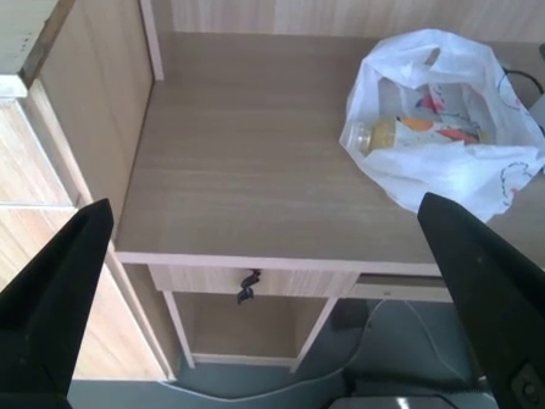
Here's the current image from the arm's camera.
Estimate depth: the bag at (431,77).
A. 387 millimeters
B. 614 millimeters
B
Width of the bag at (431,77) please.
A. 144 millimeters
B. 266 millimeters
B
